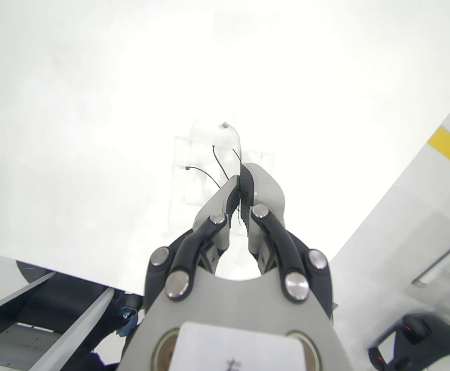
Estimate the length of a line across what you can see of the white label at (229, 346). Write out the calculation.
Physical size ≈ 3.5 cm
Edges: (175, 346), (303, 346)
Size in pixels = 303 - 175 = 128 px
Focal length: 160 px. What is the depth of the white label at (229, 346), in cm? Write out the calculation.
Distance = focal length · physical size / size in pixels = 160 · 3.5 / 128 = 4.4 cm
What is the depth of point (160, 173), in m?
0.19
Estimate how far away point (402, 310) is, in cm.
128.0
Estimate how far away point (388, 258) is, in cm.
111.3
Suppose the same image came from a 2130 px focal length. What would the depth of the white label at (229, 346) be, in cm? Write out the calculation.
Distance = focal length · physical size / size in pixels = 2130 · 3.5 / 128 = 58.2 cm
